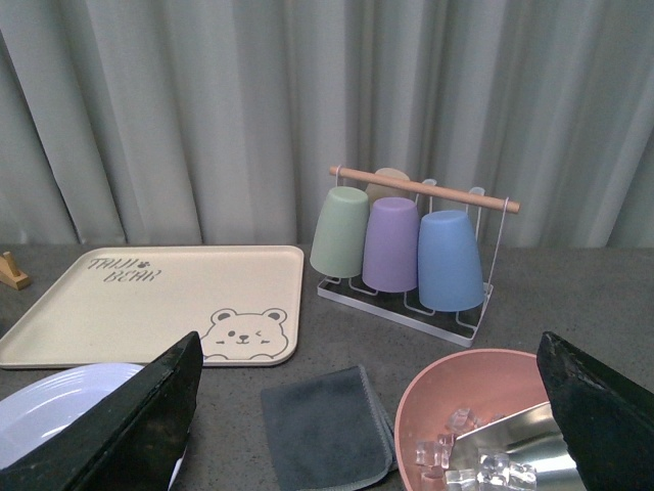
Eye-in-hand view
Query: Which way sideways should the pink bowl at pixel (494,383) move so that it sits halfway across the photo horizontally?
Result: left
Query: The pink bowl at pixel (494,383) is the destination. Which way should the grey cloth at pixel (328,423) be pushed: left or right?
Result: right
